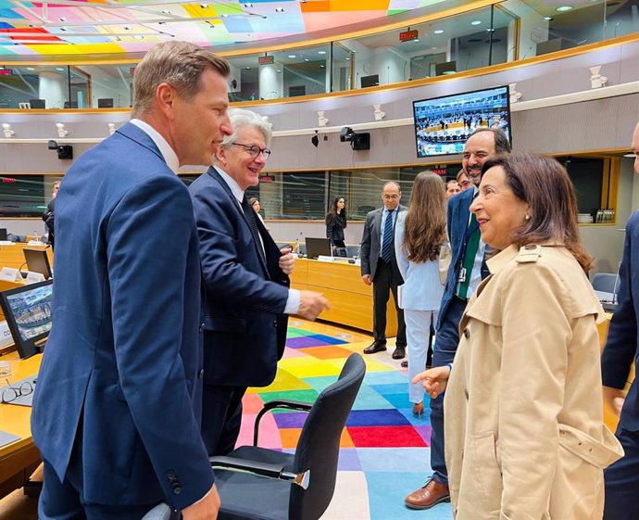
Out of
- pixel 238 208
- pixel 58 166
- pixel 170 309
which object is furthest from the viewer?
pixel 58 166

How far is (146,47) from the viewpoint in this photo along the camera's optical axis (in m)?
15.0

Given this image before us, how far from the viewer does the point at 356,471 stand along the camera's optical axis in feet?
10.1

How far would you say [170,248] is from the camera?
3.47ft

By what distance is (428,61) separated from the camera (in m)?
9.88

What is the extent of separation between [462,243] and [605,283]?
3195 mm

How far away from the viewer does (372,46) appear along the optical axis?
11.0 metres

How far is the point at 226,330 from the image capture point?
207 cm

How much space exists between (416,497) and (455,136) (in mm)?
7208

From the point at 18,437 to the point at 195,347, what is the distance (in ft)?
3.12

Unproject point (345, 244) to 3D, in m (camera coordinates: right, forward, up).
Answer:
(0.57, 10.93, 0.34)

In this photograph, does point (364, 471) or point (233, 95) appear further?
point (233, 95)

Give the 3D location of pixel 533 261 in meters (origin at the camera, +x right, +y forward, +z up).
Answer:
(0.53, 1.25, 0.00)

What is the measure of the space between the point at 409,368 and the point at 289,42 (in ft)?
34.7

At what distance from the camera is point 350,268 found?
6.58m

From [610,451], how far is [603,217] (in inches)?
326

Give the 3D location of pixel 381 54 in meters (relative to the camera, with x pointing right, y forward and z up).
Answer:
(1.31, 10.79, 4.36)

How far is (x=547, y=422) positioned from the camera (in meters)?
1.20

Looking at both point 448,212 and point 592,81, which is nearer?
point 448,212

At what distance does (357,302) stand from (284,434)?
3149mm

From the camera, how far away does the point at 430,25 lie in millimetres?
10062

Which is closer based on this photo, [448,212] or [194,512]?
[194,512]

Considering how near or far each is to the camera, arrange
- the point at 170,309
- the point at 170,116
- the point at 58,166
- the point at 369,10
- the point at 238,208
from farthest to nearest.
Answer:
the point at 58,166 → the point at 369,10 → the point at 238,208 → the point at 170,116 → the point at 170,309
